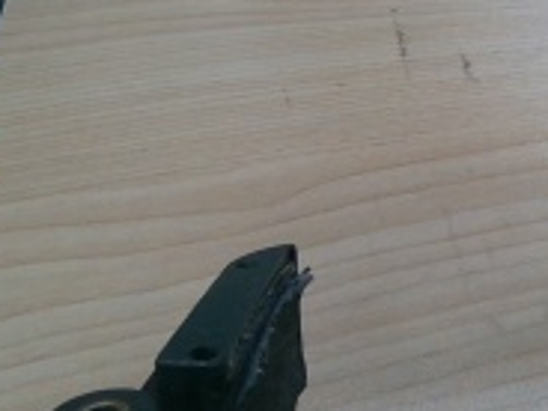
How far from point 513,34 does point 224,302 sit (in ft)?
0.60

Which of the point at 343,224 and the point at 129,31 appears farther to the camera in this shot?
the point at 129,31

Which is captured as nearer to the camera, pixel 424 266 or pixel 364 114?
pixel 424 266

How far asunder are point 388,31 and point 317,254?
10.2 cm

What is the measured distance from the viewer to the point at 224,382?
0.232 ft

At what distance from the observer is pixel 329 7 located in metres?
0.25

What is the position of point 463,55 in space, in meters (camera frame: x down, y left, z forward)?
(-0.053, -0.067, 0.223)

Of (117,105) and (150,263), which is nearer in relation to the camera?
(150,263)

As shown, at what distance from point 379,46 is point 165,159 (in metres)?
0.09

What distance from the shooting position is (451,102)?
0.21 meters

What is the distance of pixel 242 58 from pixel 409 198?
0.09m

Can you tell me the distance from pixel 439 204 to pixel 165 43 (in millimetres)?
124

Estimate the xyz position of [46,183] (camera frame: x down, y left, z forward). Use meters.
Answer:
(-0.006, 0.068, 0.214)

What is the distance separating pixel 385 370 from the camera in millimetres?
153

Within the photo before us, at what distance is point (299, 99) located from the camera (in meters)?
0.22

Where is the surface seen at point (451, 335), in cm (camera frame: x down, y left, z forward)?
(3.2, -4.4, 15.6)

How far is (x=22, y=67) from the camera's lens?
0.25 meters

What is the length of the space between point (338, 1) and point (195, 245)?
0.12 meters

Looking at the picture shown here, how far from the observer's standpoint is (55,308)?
0.600 feet

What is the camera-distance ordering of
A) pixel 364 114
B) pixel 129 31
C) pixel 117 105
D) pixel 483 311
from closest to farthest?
pixel 483 311
pixel 364 114
pixel 117 105
pixel 129 31

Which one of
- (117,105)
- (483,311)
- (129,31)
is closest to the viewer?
(483,311)

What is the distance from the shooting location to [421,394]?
147mm

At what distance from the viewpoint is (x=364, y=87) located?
0.721 feet
